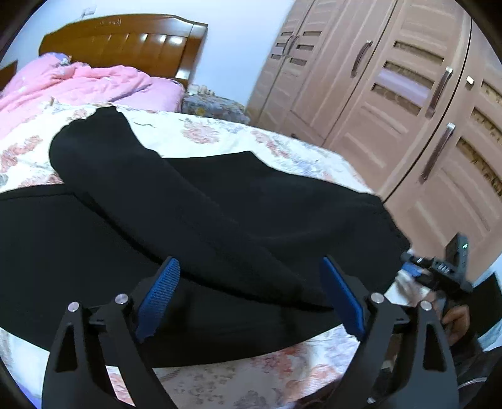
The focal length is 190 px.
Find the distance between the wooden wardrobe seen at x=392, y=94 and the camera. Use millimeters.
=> 445 mm
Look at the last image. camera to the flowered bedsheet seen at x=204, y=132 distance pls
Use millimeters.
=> 401 mm
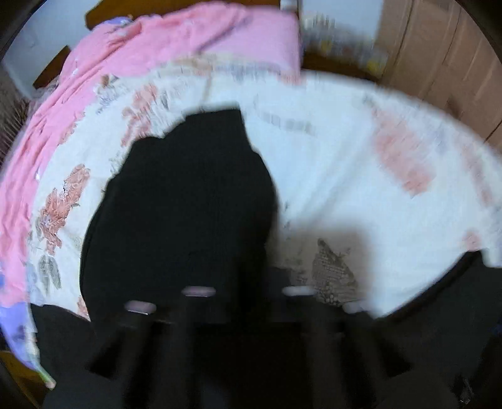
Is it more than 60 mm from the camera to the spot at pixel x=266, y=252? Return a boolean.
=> True
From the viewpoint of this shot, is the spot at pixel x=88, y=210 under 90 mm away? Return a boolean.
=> False
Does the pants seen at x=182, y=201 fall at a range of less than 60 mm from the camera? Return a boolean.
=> False
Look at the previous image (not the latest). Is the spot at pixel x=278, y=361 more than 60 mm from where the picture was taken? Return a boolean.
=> True
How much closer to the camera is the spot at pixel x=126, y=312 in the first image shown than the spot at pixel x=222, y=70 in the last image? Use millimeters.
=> 154 mm
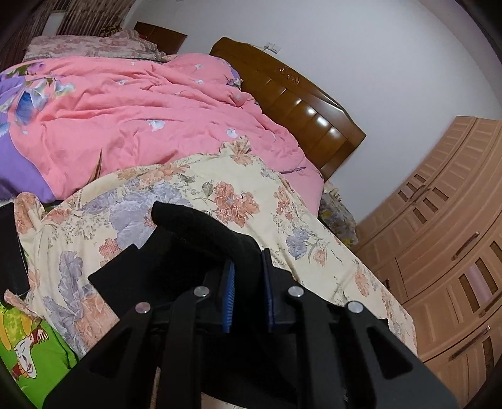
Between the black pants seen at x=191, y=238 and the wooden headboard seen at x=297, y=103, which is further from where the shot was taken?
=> The wooden headboard
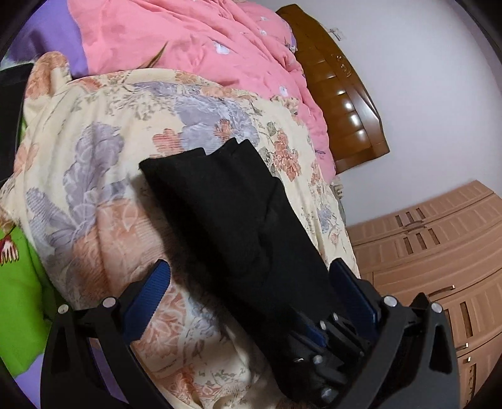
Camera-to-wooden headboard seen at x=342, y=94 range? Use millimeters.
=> 1288 mm
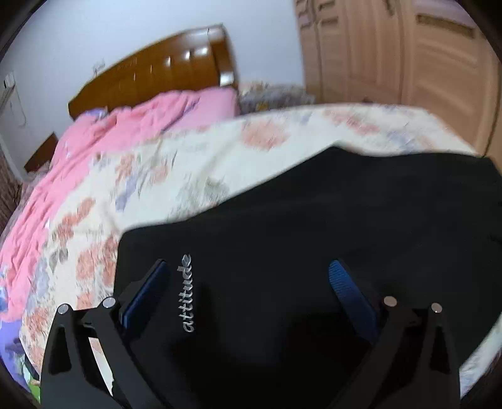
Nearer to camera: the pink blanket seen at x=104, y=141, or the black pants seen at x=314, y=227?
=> The black pants
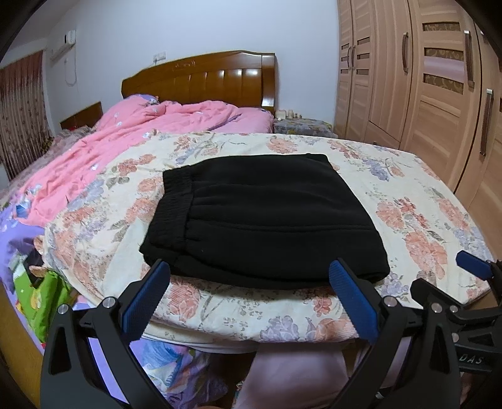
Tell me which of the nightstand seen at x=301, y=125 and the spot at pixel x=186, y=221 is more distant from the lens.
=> The nightstand seen at x=301, y=125
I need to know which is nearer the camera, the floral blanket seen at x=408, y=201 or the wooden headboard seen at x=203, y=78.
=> The floral blanket
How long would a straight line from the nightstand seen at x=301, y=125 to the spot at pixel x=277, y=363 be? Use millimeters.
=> 1600 mm
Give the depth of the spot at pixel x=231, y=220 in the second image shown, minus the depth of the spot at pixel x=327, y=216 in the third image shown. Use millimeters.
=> -1344 mm
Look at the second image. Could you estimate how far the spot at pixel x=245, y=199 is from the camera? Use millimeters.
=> 140 mm
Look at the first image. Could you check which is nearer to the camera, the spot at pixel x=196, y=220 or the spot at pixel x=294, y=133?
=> The spot at pixel x=196, y=220
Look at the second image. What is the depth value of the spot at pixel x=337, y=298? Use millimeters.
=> 114 mm
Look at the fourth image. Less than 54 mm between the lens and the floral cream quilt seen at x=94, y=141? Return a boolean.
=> False
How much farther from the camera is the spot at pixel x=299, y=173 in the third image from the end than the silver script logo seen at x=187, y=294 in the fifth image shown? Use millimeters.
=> 242 mm
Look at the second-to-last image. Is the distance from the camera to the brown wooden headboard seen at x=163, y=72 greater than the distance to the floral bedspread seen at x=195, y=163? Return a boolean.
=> True
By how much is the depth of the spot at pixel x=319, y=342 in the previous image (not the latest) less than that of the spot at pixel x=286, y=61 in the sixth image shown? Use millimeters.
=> 1290 mm
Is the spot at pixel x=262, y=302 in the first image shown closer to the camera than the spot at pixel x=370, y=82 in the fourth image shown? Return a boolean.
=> True
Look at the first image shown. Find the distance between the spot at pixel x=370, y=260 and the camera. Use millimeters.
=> 262 mm
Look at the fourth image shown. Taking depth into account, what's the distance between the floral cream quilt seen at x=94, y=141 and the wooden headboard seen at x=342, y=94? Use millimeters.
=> 1733 mm
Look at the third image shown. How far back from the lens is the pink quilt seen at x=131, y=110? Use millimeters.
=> 422 mm
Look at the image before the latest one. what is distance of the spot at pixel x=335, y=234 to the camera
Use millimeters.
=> 141 mm
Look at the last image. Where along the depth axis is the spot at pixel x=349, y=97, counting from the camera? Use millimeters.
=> 1190 mm
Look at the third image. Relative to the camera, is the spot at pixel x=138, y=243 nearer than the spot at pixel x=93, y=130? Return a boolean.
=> True
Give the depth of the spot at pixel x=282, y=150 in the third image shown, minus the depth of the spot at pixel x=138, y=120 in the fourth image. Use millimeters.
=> 938 mm
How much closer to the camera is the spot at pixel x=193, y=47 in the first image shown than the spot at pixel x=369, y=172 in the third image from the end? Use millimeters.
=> 451 mm
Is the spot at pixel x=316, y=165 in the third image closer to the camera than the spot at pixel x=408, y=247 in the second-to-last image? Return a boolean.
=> False
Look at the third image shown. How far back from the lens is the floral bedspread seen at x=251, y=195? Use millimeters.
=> 430 mm
